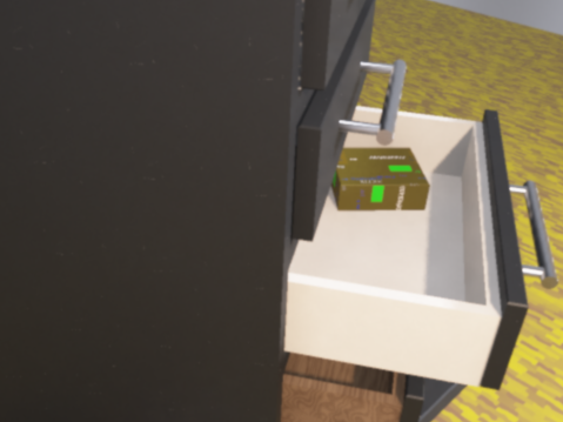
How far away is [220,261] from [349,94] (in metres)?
0.167

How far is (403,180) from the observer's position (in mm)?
539

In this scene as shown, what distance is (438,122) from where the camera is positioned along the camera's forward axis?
58.0cm

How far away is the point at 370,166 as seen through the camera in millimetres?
559

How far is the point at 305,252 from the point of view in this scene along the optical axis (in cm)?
49.1

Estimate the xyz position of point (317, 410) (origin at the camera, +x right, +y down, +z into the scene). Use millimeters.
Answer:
(26, 141, 428)

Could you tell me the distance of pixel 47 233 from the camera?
1.173 ft

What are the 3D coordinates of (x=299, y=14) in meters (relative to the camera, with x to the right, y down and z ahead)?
(0.008, -0.085, 0.269)

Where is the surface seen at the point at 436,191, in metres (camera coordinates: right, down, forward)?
(0.147, -0.019, 0.580)

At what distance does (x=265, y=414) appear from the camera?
15.78 inches

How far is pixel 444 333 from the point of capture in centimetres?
36.5

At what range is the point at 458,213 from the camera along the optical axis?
0.548 metres

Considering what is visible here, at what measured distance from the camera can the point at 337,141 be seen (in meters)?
0.404
